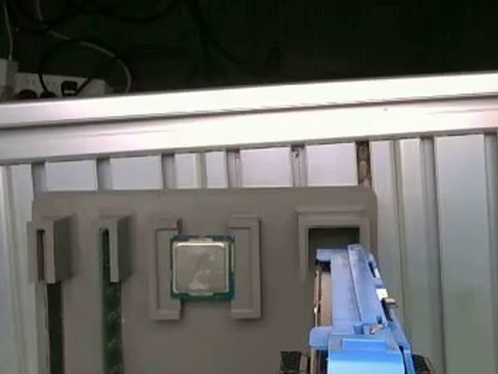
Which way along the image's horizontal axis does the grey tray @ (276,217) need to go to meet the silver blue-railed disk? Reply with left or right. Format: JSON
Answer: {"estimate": "right"}
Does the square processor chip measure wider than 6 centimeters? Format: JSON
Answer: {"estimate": false}
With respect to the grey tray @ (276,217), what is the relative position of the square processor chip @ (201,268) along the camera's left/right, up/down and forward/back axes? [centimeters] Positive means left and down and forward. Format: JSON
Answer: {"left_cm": 4.2, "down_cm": 2.8, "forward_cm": -1.3}
